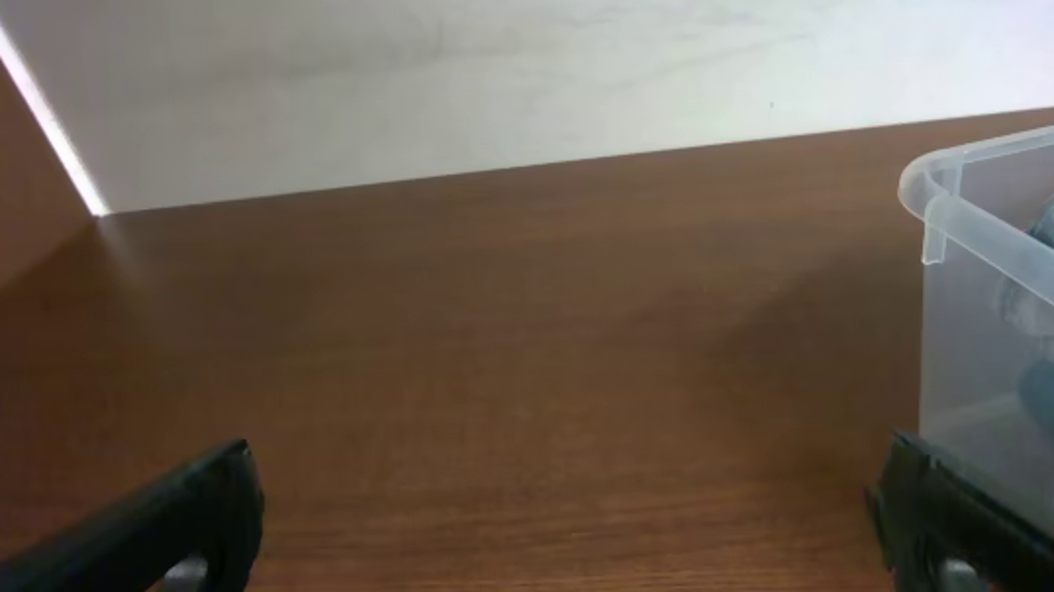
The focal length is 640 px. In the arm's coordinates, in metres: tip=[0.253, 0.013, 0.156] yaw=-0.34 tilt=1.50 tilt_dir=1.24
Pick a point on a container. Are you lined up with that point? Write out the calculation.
Container: pixel (1043, 310)
Where the gripper would land, going straight down: below the image
Gap right in the image ≈ 0.134 m
Gap up in the image ≈ 0.087 m
Image right, in the arm's axes = (cos(yaw), sin(yaw)) = (cos(-0.34), sin(-0.34)) = (0.943, -0.333)
Image up, in the arm's axes = (-sin(yaw), cos(yaw)) = (0.333, 0.943)
Move = gap right · image right + gap up · image up = 0.134 · (0.943, -0.333) + 0.087 · (0.333, 0.943) = (0.155, 0.037) m
Goal = tip + move = (0.253, 0.013) + (0.155, 0.037) = (0.408, 0.050) m
Distance to move = √(0.155² + 0.037²) = 0.159 m
Lined up (within 0.02 m)? 0.159 ≥ 0.02, so no
